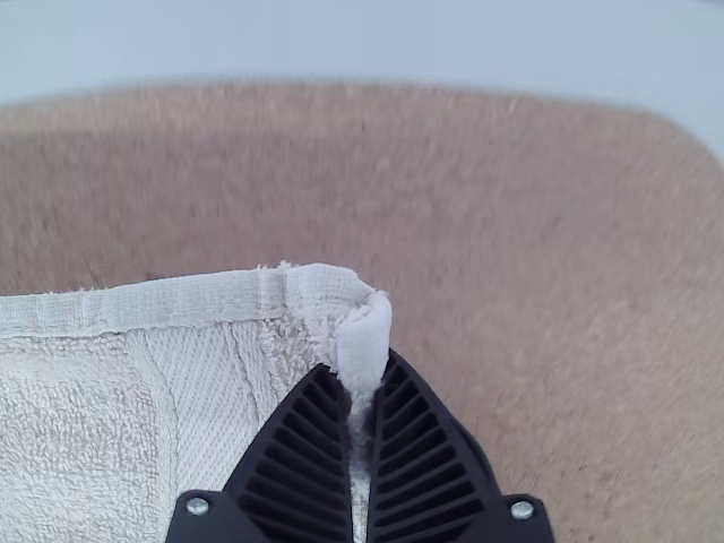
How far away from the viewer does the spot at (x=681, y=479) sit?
The image puts the spot at (x=681, y=479) at a depth of 15.0 cm.
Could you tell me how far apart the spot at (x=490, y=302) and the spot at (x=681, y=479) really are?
The spot at (x=490, y=302) and the spot at (x=681, y=479) sit about 7.9 cm from each other.
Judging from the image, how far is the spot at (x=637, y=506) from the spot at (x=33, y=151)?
The spot at (x=33, y=151) lies at a distance from the spot at (x=637, y=506) of about 20.6 cm.
